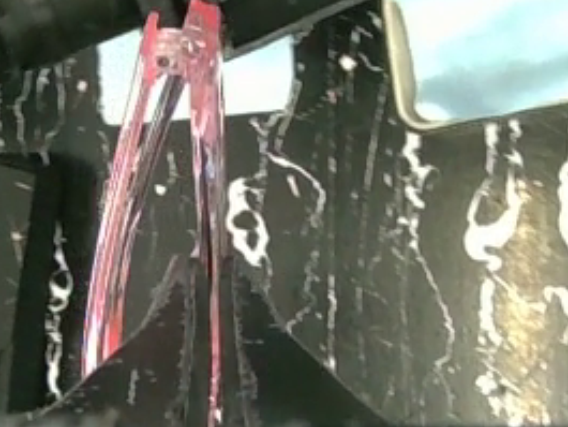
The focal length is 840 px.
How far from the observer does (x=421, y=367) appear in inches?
14.72

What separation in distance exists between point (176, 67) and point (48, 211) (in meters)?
0.396

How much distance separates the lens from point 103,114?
489 millimetres

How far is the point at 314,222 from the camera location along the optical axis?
0.403m

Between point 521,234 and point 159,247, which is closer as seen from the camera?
point 521,234

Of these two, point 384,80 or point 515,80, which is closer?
point 515,80

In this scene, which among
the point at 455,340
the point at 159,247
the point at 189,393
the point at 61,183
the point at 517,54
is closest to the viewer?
the point at 189,393

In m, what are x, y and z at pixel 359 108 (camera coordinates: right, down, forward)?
(0.034, -0.048, 0.384)

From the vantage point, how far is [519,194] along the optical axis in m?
0.342

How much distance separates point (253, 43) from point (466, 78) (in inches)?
3.46

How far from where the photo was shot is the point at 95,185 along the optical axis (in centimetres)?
49.7

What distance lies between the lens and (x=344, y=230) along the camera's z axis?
39.3 cm

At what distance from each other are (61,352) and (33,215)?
0.090 m

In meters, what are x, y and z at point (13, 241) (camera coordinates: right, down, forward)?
(-0.168, 0.017, 0.514)

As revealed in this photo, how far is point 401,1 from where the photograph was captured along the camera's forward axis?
356 mm

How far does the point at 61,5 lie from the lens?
0.310 metres

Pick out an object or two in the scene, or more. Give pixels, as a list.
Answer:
- pink translucent plastic sunglasses (116, 217)

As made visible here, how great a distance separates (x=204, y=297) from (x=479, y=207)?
248mm
